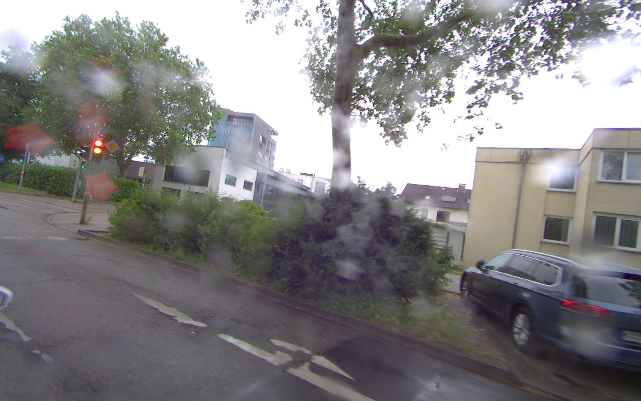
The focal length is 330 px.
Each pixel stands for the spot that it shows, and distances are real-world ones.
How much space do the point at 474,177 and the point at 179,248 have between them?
717 inches

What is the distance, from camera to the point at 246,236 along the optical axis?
748 cm

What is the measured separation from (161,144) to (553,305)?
38.2 metres

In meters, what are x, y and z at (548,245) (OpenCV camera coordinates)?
(12.64, 1.93, 18.42)

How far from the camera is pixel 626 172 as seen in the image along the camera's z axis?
1433 centimetres

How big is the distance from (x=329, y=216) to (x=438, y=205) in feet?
162

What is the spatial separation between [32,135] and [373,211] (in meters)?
41.6

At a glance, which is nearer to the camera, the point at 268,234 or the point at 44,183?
the point at 268,234

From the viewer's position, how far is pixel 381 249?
654 centimetres

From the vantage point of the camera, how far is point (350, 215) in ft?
22.3

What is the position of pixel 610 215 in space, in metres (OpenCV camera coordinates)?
(12.64, 0.25, 14.45)

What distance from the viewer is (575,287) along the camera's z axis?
425 centimetres

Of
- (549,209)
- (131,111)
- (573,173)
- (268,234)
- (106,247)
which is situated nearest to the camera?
(268,234)

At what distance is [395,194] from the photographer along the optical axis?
7.25 m

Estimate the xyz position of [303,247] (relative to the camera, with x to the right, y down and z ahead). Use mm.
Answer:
(-336, 684, 6149)

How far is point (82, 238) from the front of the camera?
9581 millimetres

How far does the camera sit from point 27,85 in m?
39.4

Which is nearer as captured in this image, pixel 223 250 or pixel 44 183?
pixel 223 250

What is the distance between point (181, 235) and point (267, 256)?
2.76m

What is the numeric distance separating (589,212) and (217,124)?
38.2 metres

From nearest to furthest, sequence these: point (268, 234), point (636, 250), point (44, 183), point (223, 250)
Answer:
point (268, 234), point (223, 250), point (636, 250), point (44, 183)

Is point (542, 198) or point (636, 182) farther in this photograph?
point (542, 198)

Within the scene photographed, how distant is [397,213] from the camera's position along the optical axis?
6822 mm
